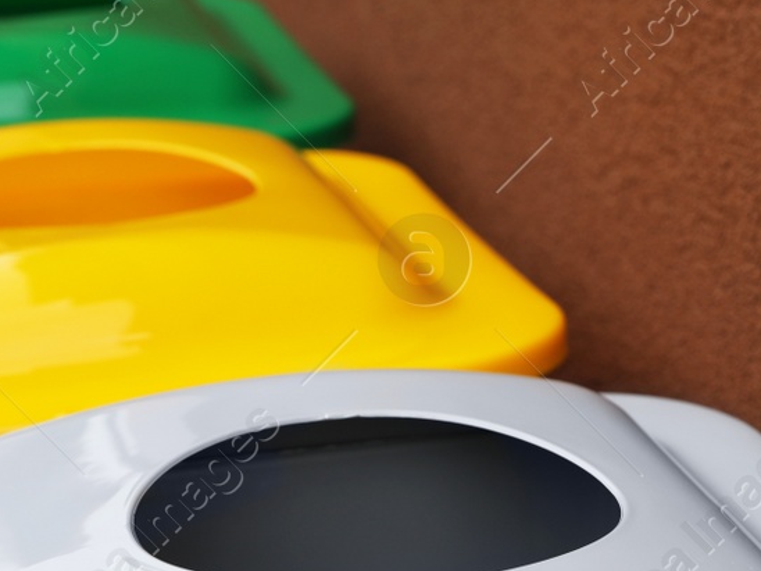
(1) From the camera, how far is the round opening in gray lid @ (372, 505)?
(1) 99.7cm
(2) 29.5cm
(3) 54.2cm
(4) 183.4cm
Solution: 1
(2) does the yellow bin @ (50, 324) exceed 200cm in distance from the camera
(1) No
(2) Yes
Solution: 1
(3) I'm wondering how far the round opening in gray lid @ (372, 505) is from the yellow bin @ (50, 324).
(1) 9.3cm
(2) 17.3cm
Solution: 2
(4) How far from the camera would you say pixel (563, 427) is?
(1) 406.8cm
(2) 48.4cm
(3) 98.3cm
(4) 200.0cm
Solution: 3
